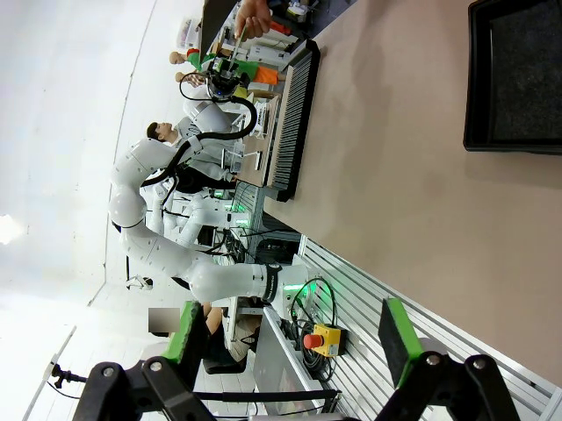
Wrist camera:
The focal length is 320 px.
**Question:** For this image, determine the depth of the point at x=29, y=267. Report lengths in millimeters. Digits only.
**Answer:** 4412

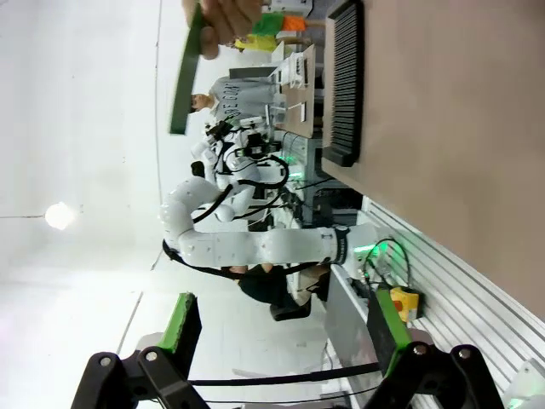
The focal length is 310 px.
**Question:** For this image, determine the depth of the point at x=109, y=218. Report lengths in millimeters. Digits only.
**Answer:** 5189

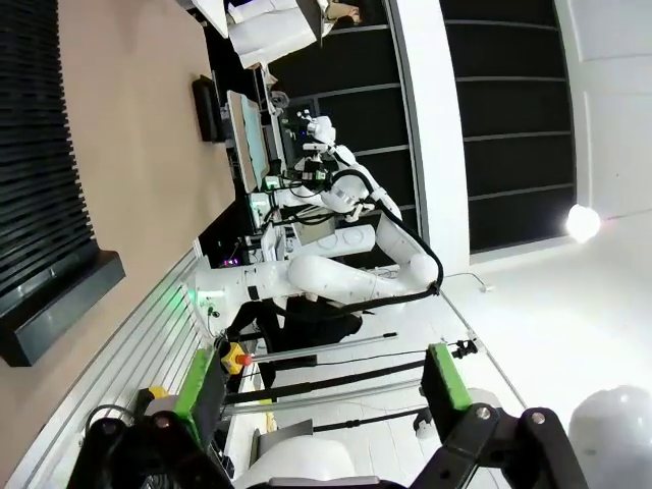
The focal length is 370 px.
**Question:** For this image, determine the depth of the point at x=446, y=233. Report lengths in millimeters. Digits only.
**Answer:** 5297

